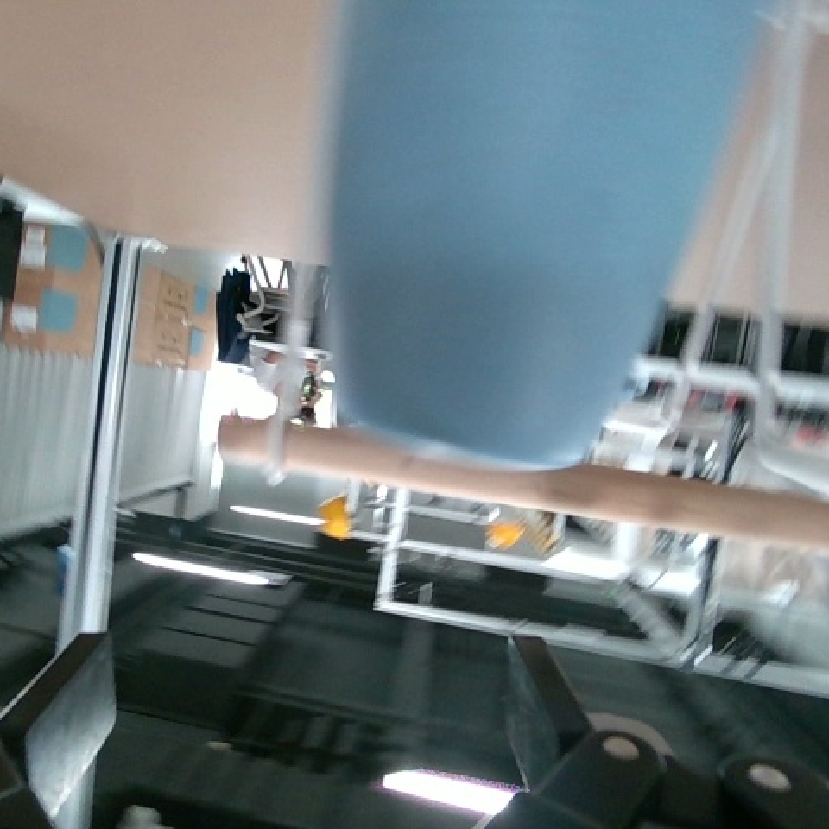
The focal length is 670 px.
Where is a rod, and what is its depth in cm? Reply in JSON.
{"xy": [727, 501], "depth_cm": 16.3}
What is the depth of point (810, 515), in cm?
16.0
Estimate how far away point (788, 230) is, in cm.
47.3
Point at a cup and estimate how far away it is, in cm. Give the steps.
Position in the image: (520, 225)
Opposite edges: (332, 216), (687, 235)
Apparent size = √((687 - 332)² + (235 - 216)²) = 356 px
Real size ≈ 6.4 cm
Distance from the camera = focal length × real size / apparent size = 670 × 6.4 / 356 = 12.0 cm
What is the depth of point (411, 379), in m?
0.127
